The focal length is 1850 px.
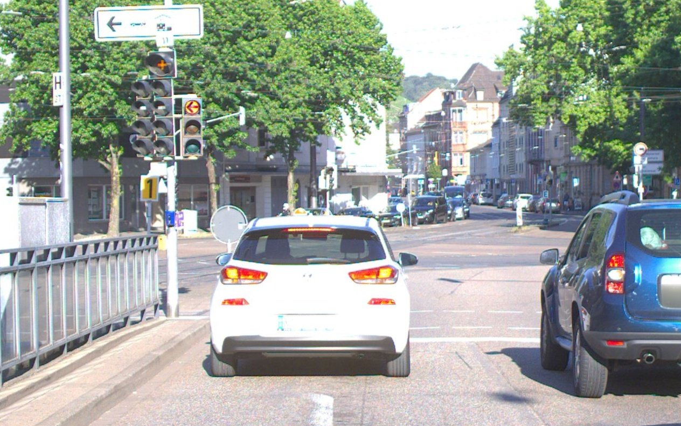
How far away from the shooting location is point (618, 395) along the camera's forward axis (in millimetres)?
14564

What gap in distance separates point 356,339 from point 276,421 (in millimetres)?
2689

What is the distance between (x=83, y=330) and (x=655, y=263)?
5150 millimetres

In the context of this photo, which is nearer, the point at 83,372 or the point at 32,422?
the point at 32,422

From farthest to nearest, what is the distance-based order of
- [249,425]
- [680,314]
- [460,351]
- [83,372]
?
[460,351] → [83,372] → [680,314] → [249,425]

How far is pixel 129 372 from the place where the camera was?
1588 cm

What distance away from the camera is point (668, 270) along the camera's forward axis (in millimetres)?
14052

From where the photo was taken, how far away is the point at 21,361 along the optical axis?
13807 millimetres

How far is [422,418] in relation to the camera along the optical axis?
13.5 metres

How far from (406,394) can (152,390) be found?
86.5 inches

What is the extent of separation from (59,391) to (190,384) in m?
2.22

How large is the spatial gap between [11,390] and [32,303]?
0.98 m

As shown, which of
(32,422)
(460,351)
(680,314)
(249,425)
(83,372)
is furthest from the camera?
(460,351)

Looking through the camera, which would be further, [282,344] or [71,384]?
[282,344]

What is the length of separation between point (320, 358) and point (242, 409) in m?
1.99

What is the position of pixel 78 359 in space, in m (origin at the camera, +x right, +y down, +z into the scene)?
(-2.26, 1.26, 15.99)

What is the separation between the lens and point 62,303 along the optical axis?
1534 cm

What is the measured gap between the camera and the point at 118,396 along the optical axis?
1391 centimetres

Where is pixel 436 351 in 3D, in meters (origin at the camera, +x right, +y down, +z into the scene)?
(1.05, 1.50, 20.17)

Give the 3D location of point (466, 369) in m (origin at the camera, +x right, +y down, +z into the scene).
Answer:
(1.23, 1.51, 17.92)

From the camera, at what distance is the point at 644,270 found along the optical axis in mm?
14187

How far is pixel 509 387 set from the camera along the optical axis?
16113 mm
